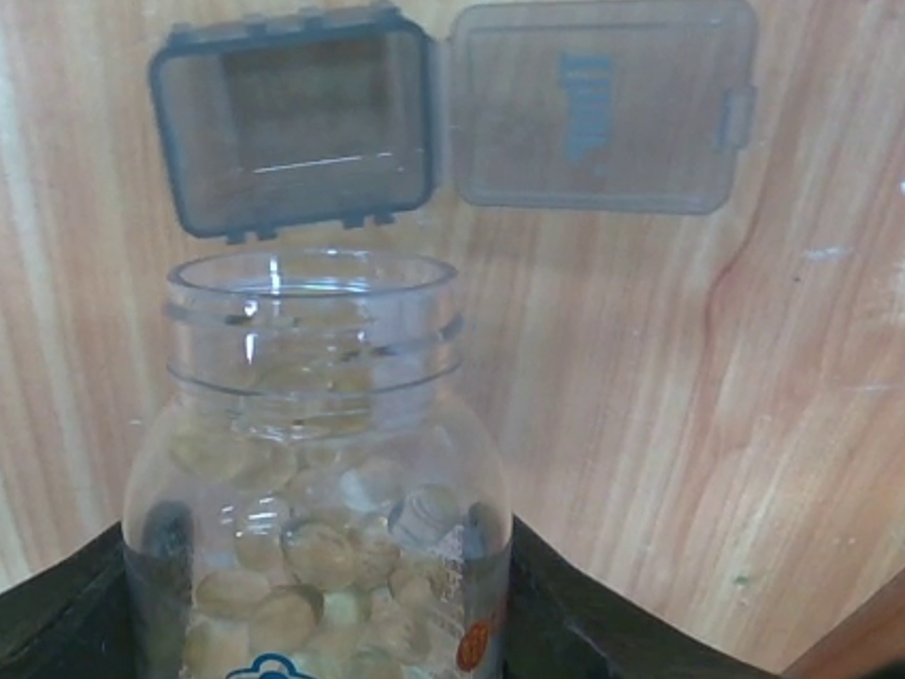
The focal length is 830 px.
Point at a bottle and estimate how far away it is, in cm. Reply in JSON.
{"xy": [320, 520], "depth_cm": 9.2}
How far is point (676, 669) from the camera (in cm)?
7.4
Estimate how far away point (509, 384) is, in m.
0.171
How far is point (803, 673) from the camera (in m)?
0.234
